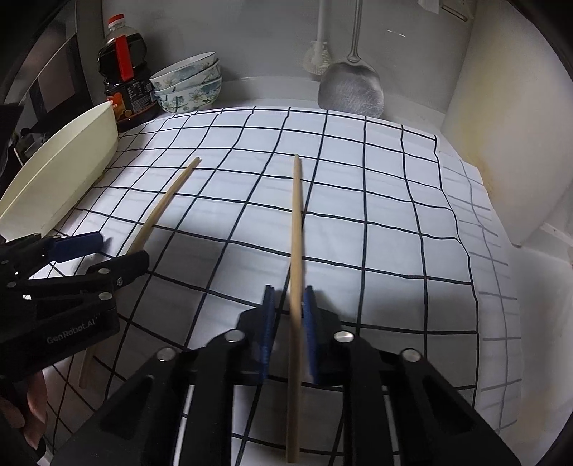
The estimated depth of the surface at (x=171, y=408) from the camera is 44 mm.
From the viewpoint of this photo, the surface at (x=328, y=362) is 70 mm away.
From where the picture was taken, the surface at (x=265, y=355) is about 71 mm away.
